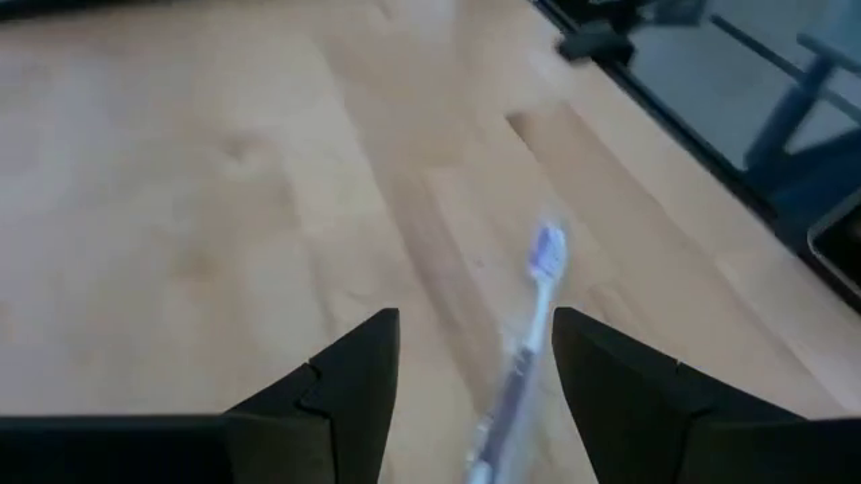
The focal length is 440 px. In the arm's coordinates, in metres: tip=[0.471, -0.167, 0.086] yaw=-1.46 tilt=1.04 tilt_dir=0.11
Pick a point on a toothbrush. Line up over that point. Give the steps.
Toothbrush: at (515, 391)
Where the gripper would land: (460, 426)
Gap right in the picture: about 0.023 m
Gap up in the picture: about 0.014 m
Picture right, in the arm's axes = (cos(yaw), sin(yaw)) = (cos(-1.46), sin(-1.46)) = (0.111, -0.994)
Picture up, in the arm's axes = (-sin(yaw), cos(yaw)) = (0.994, 0.111)
Move = gap right * picture right + gap up * picture up = 0.023 * (0.111, -0.994) + 0.014 * (0.994, 0.111) = (0.016, -0.021) m
New position = tip + move = (0.471, -0.167) + (0.016, -0.021) = (0.487, -0.188) m
Length of the move = sqrt(0.016^2 + (-0.021)^2) = 0.026 m
Already lined up (within 0.02 m)? 0.026 >= 0.02, so no
